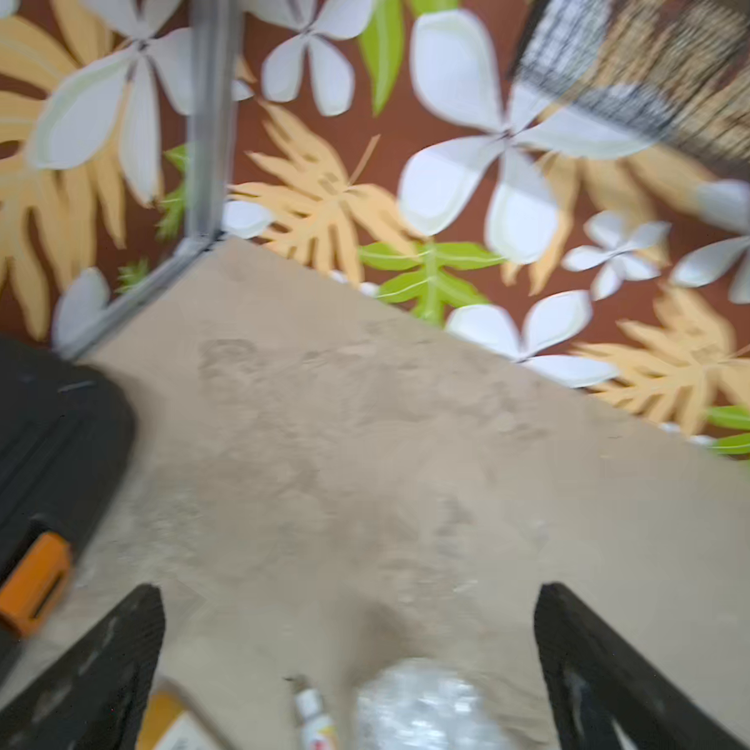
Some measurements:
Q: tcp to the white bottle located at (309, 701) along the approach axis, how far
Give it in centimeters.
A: 8.0 cm.
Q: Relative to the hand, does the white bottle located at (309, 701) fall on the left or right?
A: Left.
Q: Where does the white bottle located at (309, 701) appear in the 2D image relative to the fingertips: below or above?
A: Below.
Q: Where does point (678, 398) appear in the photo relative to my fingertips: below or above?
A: Above.
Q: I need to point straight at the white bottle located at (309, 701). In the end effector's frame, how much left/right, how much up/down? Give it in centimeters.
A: Left by 2.7 cm / down by 19.4 cm.
